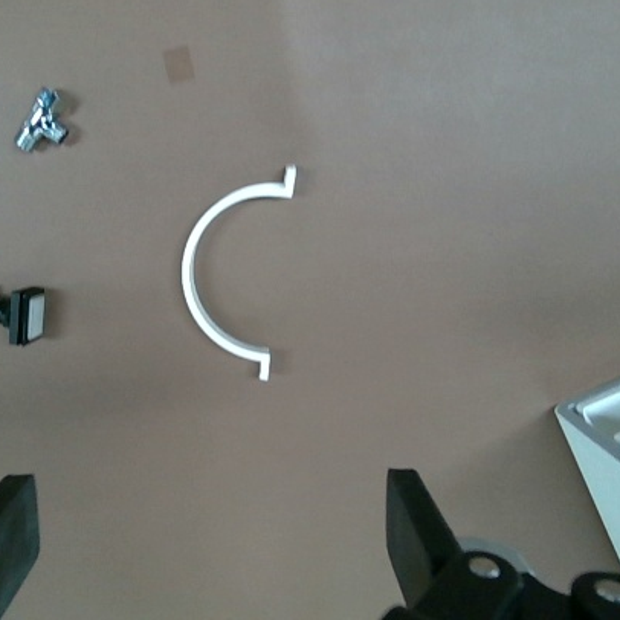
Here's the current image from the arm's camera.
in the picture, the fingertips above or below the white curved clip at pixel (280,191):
Below
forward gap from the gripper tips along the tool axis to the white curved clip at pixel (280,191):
374 mm
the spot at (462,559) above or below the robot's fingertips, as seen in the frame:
Below
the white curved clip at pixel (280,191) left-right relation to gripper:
Right
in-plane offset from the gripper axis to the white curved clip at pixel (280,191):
Right: 35 mm, then up: 91 mm
